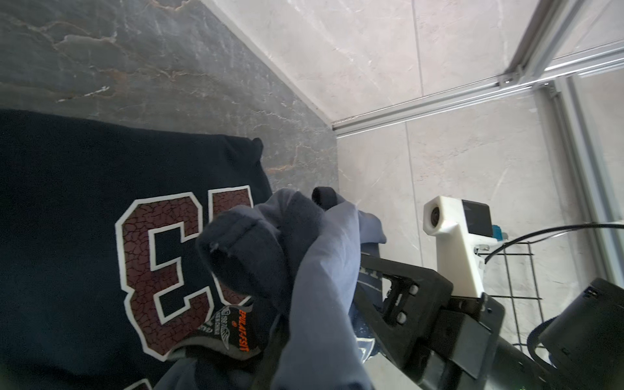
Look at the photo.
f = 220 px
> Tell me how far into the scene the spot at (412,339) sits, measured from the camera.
13 centimetres.
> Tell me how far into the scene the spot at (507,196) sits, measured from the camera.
47 centimetres.
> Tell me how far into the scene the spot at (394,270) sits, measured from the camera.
17 centimetres.
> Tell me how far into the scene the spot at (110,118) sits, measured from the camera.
17 centimetres.
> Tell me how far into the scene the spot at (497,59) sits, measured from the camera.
43 centimetres.
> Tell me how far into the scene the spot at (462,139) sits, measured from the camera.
52 centimetres.
